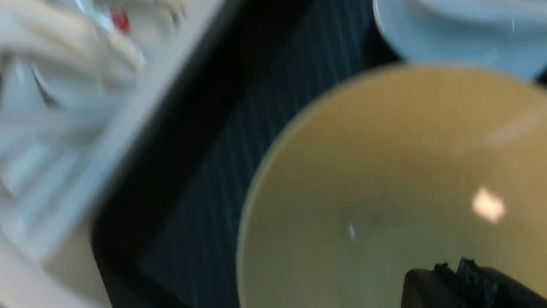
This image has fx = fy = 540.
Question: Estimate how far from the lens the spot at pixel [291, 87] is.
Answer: Looks like 0.417 m.

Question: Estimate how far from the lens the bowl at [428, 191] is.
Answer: Looks like 0.362 m.

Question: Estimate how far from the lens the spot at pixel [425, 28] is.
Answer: Looks like 0.411 m.

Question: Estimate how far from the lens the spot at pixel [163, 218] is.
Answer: Looks like 0.381 m.

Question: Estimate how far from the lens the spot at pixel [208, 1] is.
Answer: Looks like 0.373 m.

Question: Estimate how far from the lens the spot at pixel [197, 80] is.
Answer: Looks like 0.423 m.

